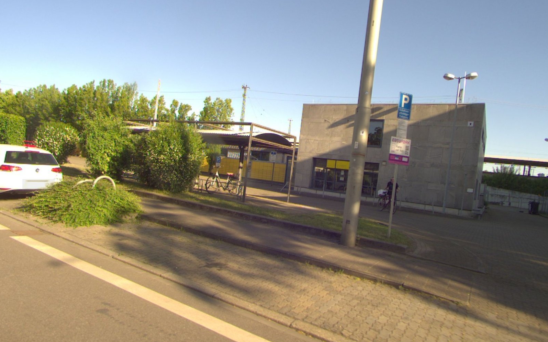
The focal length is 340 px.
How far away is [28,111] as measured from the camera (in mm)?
55931

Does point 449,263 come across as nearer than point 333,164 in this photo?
Yes

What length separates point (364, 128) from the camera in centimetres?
712

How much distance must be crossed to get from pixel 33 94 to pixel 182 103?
35.2 m

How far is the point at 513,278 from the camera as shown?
599cm

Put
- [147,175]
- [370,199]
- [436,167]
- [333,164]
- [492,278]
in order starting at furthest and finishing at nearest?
[333,164] > [370,199] > [436,167] > [147,175] > [492,278]

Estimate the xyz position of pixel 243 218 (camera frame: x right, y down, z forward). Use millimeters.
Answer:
(-828, 1235, 9153)

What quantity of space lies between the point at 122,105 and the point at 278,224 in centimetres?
3950

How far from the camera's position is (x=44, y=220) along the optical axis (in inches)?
297

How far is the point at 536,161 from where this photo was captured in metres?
70.5

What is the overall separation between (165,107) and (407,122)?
38045 mm

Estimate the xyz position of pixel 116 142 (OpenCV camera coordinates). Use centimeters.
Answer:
(-606, -104, 1332)

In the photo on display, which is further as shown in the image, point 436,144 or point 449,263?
point 436,144

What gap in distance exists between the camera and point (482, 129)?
20.0m

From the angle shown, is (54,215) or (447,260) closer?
(447,260)

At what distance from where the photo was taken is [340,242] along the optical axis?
7.49 meters

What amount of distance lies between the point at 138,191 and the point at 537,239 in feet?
49.8

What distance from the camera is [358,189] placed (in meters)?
7.11

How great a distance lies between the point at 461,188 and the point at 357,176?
16.4 m

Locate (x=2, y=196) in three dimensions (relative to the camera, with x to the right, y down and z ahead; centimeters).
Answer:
(-739, 66, 951)

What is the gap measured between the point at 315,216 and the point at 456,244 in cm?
399

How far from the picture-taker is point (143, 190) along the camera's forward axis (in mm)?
12124

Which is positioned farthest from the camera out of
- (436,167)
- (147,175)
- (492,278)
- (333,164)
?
(333,164)
